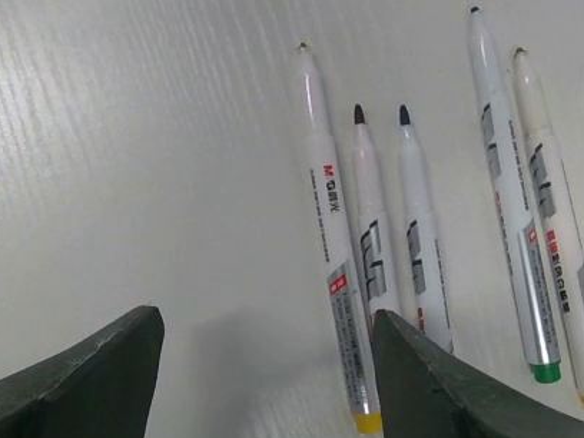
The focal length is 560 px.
Is 25 mm more than the distance from the fingertips to the thin white pen at x=434, y=322?
no
How far forward, along the gripper's axis, is the marker pen at x=351, y=322 from the tips of the jaws?
22 mm
left or right of the gripper, the marker pen at x=351, y=322?
right
